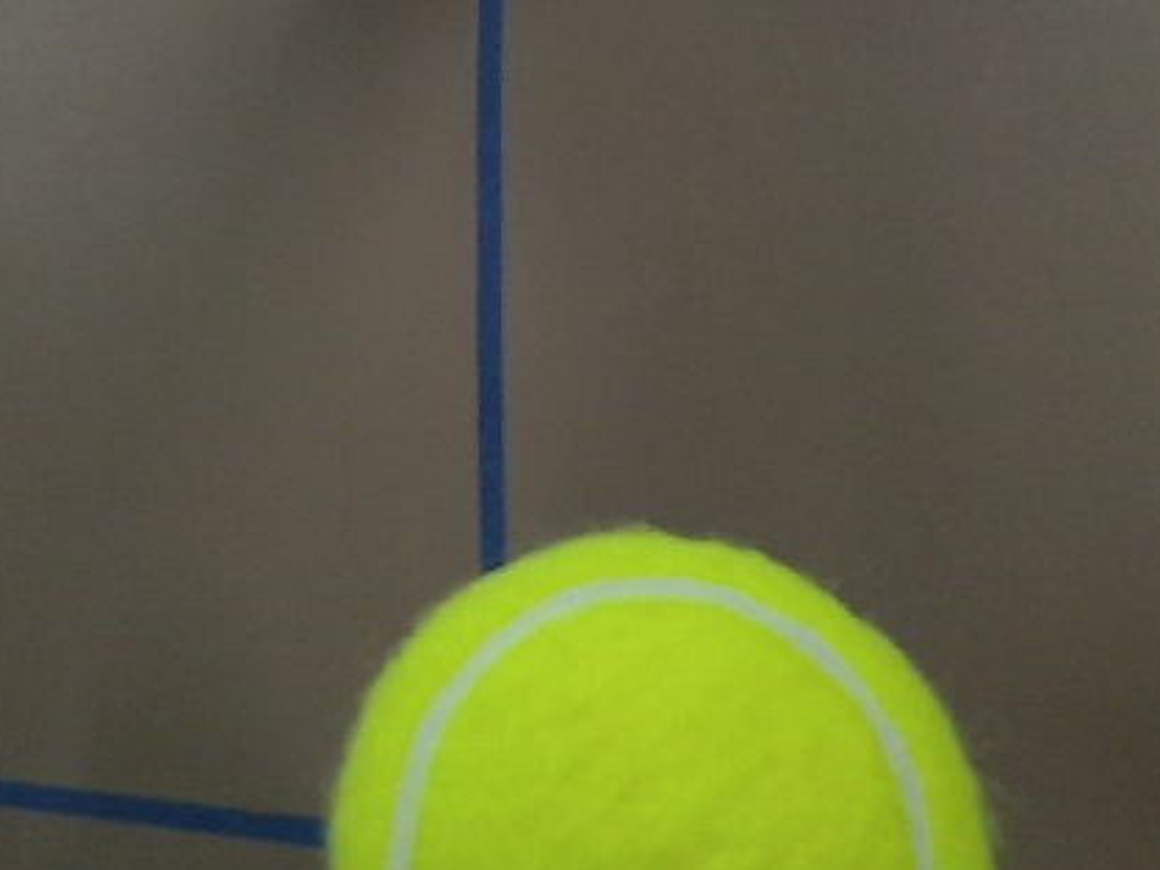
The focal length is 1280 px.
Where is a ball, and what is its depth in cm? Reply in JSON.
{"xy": [640, 730], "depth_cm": 11.2}
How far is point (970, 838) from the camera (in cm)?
11.8
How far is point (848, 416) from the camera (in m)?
0.41
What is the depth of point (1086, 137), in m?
0.40
